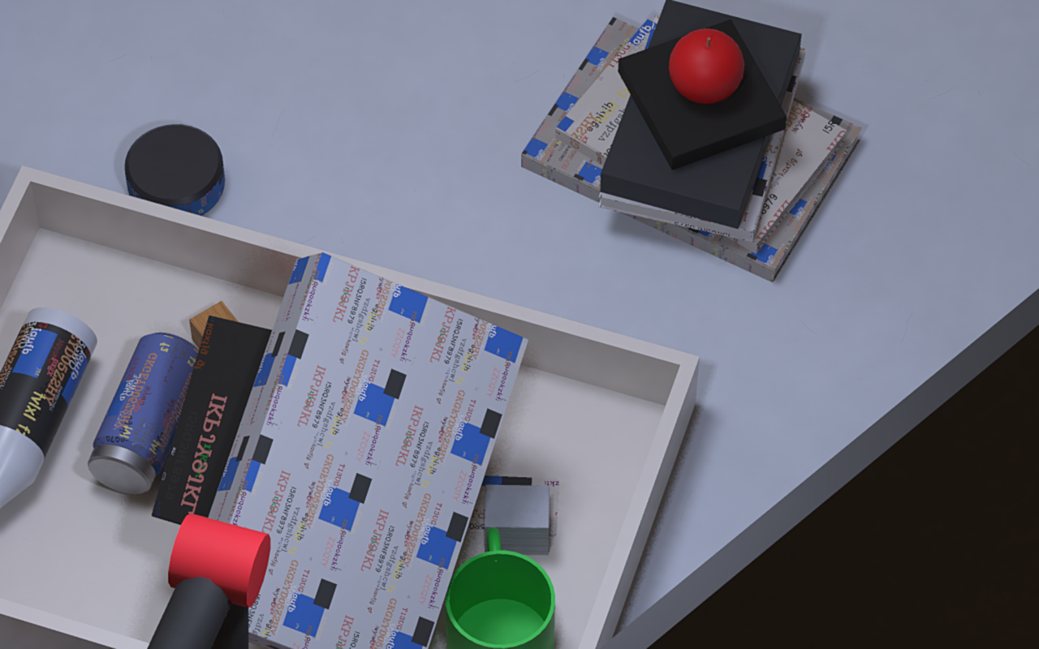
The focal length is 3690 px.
[INFO] the jar near 144,414 depth value: 3.01 m
[INFO] the box near 693,121 depth: 3.12 m
[INFO] real distance the jar near 144,414 to the box near 693,121: 0.53 m
[INFO] closest to lens, pixel 825,533 or the can near 176,169: Pixel 825,533
[INFO] pixel 740,358 range from camera: 3.11 m
